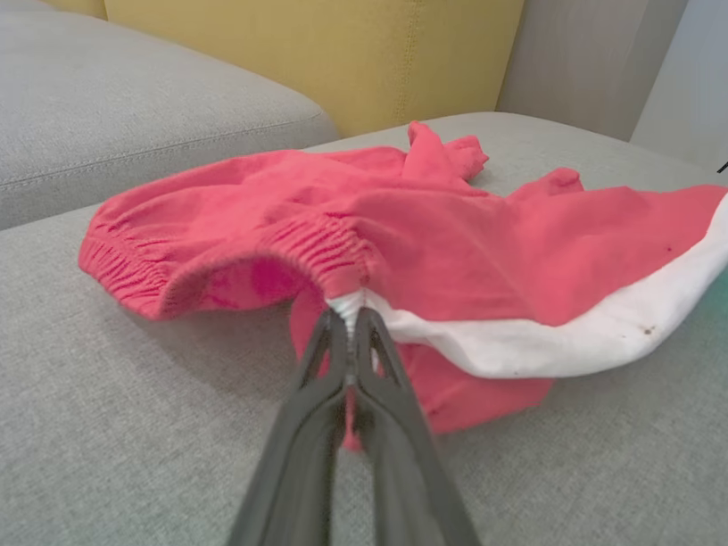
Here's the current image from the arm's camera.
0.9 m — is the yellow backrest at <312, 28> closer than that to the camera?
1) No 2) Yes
2
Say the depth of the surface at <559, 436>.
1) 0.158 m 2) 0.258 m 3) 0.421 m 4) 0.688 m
1
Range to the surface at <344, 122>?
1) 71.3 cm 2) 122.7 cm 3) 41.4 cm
1
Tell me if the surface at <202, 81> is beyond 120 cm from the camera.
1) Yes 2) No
2
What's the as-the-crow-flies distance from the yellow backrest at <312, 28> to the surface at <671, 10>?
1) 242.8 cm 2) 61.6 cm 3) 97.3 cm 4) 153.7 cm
2
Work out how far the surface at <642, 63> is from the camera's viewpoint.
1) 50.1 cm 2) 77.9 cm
2
